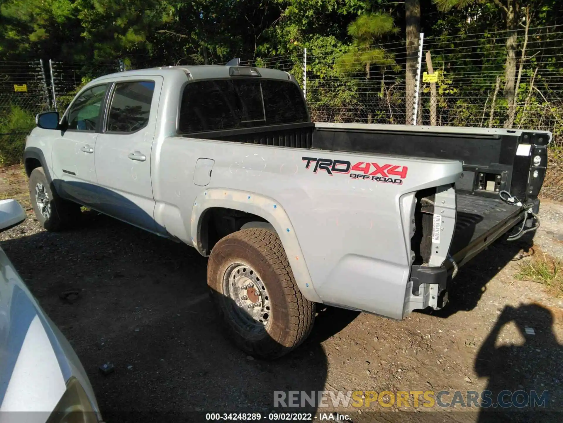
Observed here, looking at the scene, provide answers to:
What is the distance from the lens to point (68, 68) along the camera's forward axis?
16094 mm

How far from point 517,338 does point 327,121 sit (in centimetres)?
792

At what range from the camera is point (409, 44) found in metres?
9.76

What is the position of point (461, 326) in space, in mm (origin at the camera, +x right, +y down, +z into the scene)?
(1520, 968, 3775)

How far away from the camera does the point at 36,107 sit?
1291 centimetres

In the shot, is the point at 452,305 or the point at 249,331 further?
the point at 452,305

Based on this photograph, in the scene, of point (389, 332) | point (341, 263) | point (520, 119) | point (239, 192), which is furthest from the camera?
point (520, 119)

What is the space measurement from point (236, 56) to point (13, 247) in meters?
11.6

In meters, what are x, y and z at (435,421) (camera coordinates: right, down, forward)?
(0.95, 1.29, 2.76)

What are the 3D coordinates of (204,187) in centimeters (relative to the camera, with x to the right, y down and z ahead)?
(-57, -18, 334)

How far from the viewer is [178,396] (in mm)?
2943

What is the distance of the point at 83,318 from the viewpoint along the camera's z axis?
3887 mm

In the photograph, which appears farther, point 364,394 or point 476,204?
point 476,204

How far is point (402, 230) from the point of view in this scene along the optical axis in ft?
7.77

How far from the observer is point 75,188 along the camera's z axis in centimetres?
505

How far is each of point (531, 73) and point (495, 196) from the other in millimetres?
5880

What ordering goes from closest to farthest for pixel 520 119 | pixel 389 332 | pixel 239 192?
pixel 239 192
pixel 389 332
pixel 520 119

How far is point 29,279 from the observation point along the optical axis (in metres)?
4.64

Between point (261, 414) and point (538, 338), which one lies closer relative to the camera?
point (261, 414)

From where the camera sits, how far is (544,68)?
8.95 m

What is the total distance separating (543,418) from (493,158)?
2253 millimetres

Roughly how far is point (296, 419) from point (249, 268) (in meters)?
1.03

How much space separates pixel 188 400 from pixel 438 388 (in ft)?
5.48
